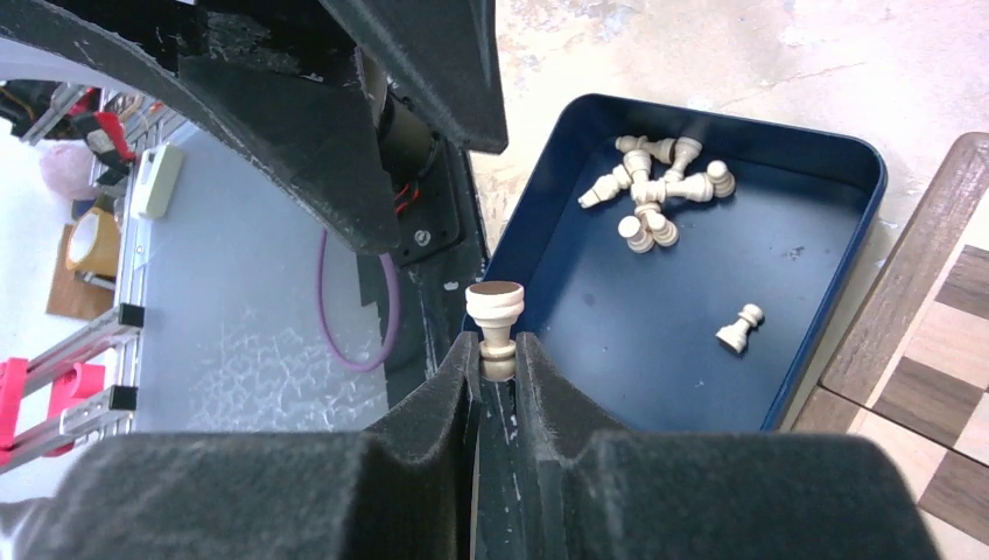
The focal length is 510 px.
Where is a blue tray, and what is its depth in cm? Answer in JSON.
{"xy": [626, 309], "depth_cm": 33.0}
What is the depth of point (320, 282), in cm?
48.8
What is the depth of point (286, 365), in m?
0.485
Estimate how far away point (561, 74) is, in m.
0.410
